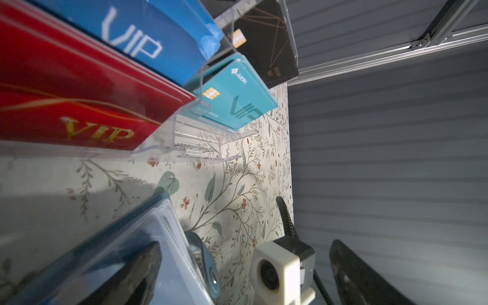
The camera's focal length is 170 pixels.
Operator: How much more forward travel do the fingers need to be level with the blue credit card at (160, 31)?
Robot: About 2.2 cm
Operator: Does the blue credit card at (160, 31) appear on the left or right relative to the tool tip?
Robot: Left
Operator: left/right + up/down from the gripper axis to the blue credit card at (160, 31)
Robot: 3.3 cm left, 9.8 cm up
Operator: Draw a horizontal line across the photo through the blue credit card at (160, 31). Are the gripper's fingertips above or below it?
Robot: Below
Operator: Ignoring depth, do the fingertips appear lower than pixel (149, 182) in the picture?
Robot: Yes
